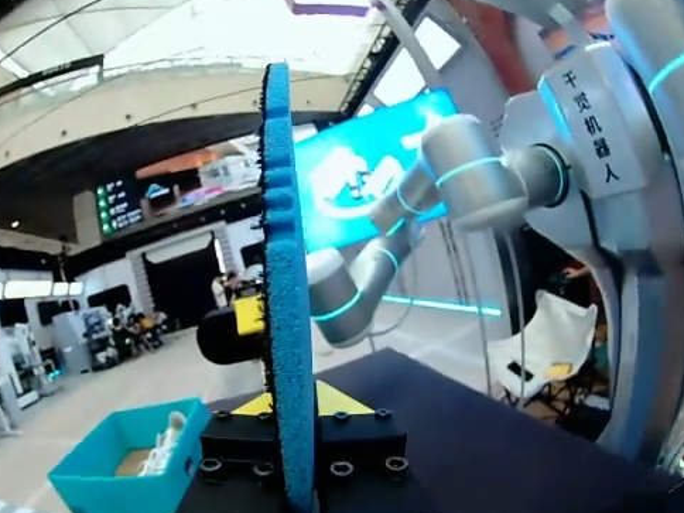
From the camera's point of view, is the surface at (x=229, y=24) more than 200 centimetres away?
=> yes
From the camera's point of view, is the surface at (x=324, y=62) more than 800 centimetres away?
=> no
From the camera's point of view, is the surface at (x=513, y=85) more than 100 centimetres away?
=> yes
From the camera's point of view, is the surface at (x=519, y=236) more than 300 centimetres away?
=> no
